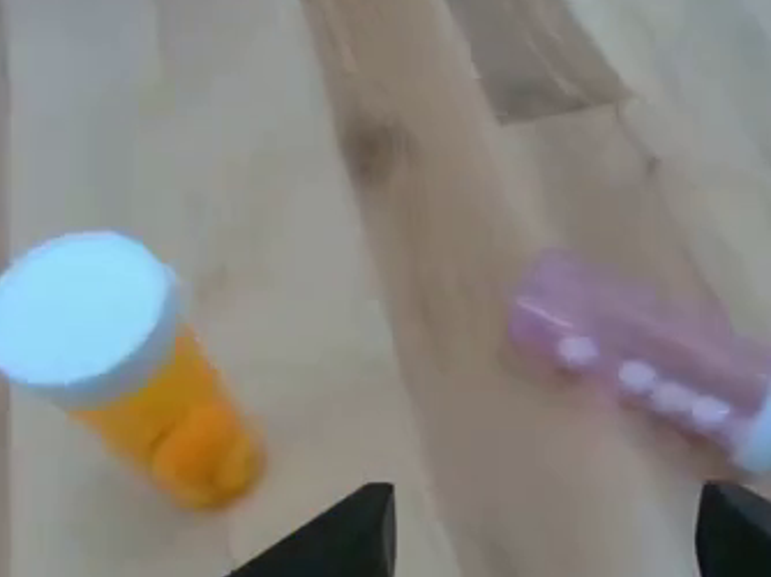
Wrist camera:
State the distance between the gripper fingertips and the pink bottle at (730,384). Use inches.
3.0 inches
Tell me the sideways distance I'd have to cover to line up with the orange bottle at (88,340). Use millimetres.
65 millimetres left
